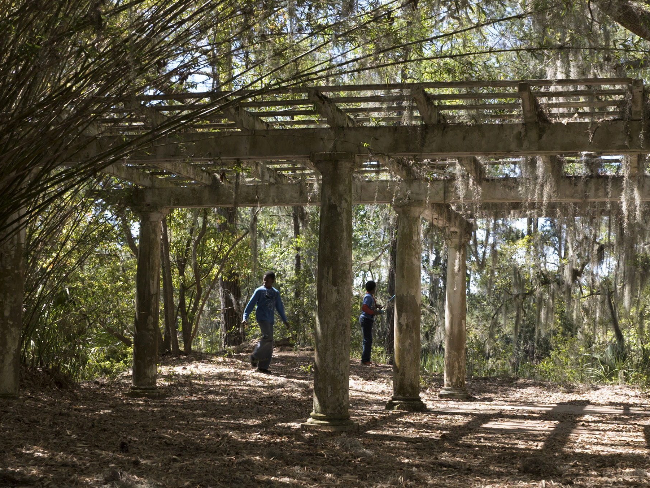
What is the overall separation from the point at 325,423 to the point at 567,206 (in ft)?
16.5

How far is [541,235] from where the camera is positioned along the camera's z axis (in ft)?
56.2

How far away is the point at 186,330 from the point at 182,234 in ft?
5.71

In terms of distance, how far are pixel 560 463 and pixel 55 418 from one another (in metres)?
4.31

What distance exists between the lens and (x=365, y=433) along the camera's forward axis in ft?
23.9

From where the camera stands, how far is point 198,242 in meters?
13.3

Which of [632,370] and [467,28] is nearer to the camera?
[467,28]

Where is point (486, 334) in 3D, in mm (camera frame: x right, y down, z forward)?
(4728, 2644, 22603)

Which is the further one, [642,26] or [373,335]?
[373,335]

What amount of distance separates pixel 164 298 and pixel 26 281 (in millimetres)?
4705

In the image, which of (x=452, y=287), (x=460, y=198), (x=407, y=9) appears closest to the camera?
(x=407, y=9)

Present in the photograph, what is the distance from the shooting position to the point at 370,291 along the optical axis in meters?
14.4

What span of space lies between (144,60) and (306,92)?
1.90m

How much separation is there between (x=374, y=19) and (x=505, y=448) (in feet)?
12.5

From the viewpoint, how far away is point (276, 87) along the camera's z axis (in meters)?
6.04

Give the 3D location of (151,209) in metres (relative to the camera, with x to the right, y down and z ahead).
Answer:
(-2.23, -0.45, 9.99)

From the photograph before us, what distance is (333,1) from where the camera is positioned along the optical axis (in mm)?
5664

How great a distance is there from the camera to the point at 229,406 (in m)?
9.04

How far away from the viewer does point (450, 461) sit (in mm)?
6020

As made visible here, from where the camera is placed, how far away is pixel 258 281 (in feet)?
75.8

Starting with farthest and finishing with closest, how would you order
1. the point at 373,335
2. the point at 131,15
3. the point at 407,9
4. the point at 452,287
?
1. the point at 373,335
2. the point at 452,287
3. the point at 407,9
4. the point at 131,15

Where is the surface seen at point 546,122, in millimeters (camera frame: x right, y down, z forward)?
(2024, -1104, 7040)

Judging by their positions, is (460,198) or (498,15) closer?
(498,15)
